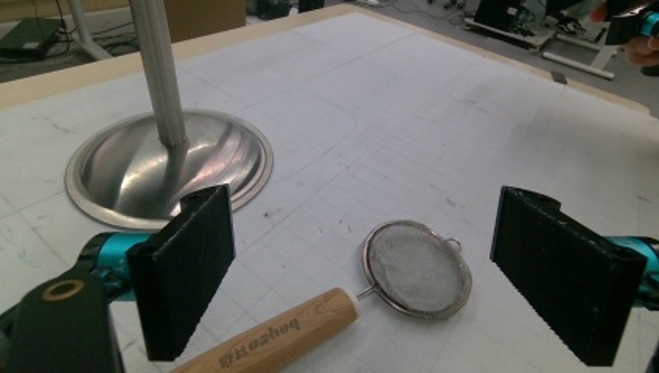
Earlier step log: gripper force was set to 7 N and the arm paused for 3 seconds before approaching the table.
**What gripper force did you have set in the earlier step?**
The gripper force was set to 7 N.

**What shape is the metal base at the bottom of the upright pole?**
The metal base is round, like a shallow dome.

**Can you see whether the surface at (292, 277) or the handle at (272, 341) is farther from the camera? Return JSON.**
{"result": "surface at (292, 277)"}

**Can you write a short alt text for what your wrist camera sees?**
A robot gripper reaches toward a small mesh strainer on a white table, near a metal stand.

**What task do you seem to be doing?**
Possibly picking up the strainer

